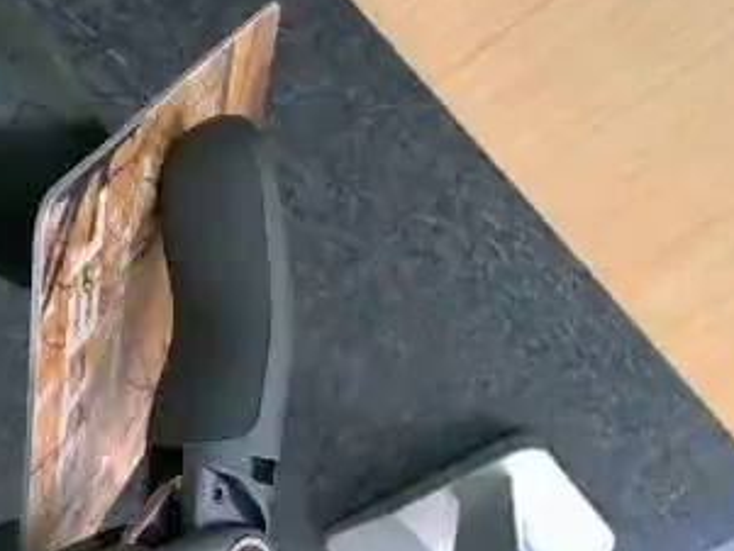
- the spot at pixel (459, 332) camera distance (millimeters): 1330
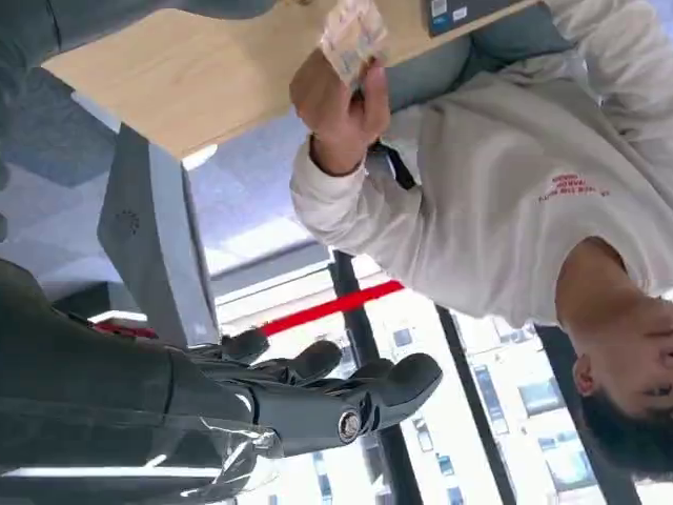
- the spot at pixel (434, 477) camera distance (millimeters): 3025
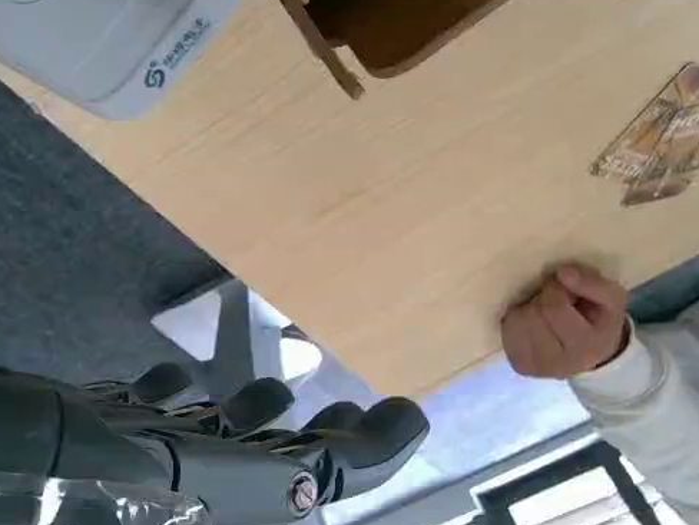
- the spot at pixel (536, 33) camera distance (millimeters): 339
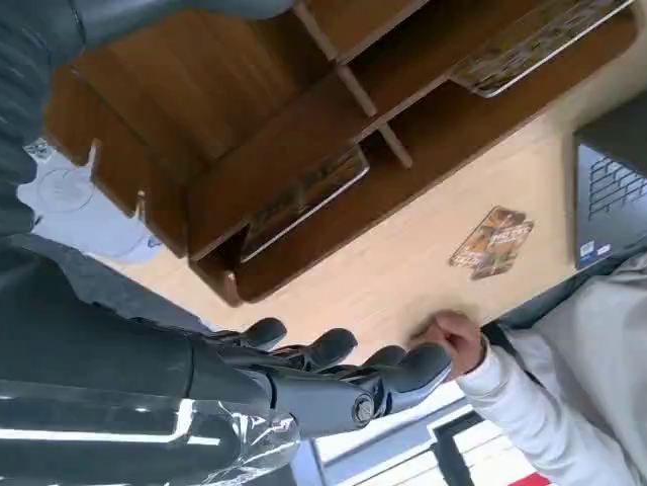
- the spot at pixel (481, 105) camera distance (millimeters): 185
